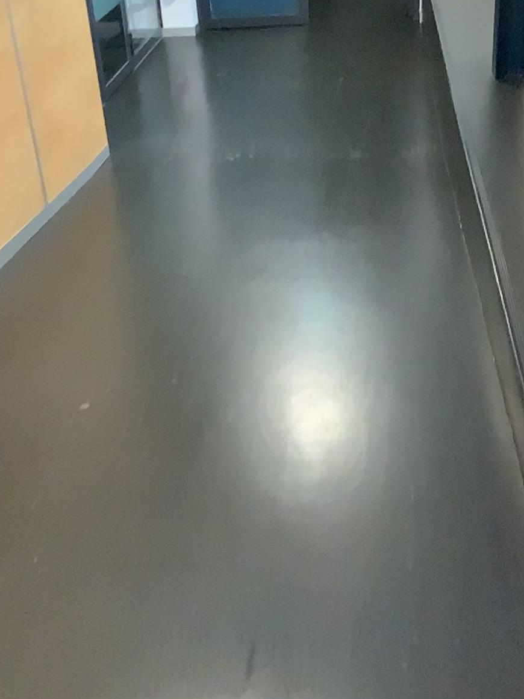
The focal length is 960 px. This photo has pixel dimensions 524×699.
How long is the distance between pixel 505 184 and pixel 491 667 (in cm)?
221

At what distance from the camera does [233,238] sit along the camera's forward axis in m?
4.29

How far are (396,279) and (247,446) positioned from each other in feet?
4.18

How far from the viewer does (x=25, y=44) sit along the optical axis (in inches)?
173

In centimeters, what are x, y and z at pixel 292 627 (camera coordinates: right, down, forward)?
(6, 59, 209)

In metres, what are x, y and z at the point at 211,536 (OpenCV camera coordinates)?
(-0.12, 0.46, 2.39)

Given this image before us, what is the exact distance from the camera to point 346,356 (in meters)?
3.20

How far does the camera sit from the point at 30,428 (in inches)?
115

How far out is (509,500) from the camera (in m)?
2.43

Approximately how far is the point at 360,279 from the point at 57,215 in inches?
68.9

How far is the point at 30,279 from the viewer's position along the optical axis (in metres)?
4.03

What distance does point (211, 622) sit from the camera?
212 centimetres

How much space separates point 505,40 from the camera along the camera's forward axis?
15.4ft

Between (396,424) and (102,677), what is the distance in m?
1.17

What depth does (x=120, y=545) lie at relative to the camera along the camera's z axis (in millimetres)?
2387

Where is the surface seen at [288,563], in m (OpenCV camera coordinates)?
(0.06, 0.50, 2.28)
